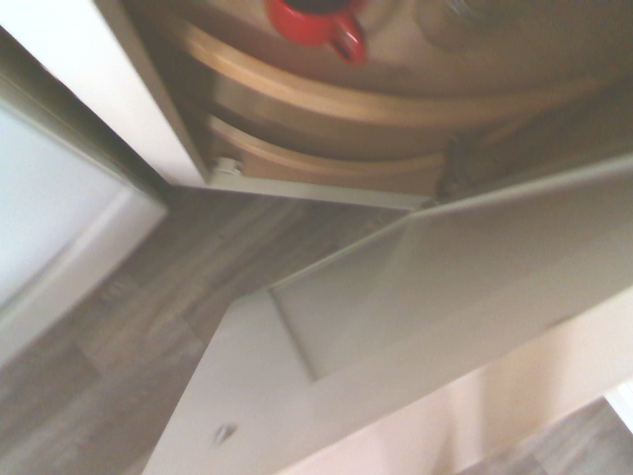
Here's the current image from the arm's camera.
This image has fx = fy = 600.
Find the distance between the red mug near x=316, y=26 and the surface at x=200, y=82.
13.9 inches.

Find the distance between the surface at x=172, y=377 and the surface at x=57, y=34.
28.2 inches.

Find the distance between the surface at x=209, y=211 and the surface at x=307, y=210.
5.9 inches.

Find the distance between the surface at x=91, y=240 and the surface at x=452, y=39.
15.9 inches.

